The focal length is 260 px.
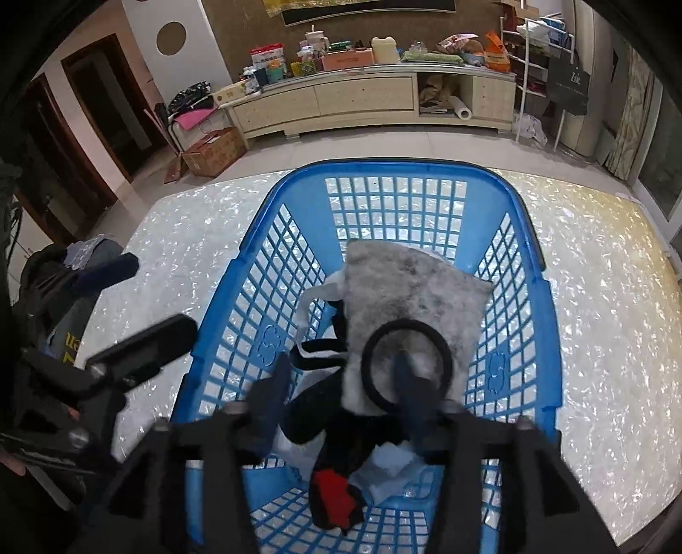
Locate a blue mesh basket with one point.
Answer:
(529, 239)

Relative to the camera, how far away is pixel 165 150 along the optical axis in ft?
7.530

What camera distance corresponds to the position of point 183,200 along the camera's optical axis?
48.4 centimetres

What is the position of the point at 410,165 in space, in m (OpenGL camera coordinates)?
(0.050, 0.091, -0.171)

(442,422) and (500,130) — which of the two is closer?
(442,422)

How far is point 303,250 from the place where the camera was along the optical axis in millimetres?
215

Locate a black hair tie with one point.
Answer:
(407, 367)

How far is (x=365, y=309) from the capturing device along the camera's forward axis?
133 mm

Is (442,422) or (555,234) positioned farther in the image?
(555,234)

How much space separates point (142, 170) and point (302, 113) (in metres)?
2.403

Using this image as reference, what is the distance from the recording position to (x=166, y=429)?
0.060m

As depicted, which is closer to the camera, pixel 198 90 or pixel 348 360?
pixel 348 360

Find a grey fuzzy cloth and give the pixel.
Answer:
[409,277]

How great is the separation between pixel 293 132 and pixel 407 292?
5.430ft

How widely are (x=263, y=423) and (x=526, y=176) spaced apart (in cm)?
49.1

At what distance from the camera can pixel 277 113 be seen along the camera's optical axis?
1.292 m

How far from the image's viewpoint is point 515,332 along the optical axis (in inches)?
4.73

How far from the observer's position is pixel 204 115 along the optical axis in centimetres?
133.1

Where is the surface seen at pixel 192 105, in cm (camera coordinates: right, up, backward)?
(-103.2, 126.5, -124.0)

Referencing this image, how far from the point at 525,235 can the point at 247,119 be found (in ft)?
5.718
